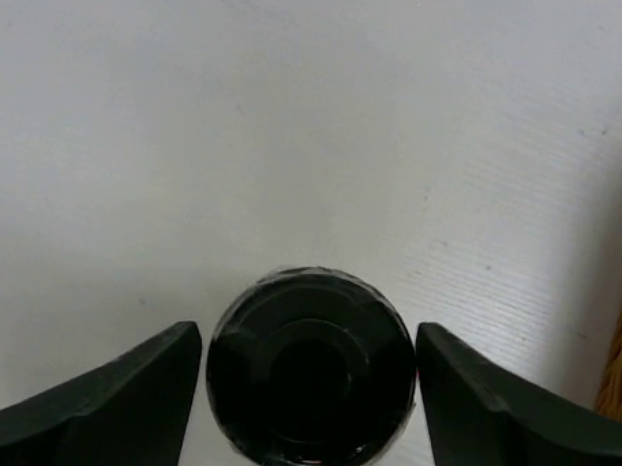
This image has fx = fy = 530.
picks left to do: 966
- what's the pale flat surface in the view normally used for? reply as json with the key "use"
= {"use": "putting things on"}
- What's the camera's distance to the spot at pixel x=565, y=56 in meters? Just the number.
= 0.27
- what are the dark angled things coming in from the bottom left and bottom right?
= gripper fingers
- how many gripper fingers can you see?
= two
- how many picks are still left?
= 966 picks
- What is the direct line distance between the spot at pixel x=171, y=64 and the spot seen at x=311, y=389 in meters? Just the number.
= 0.20
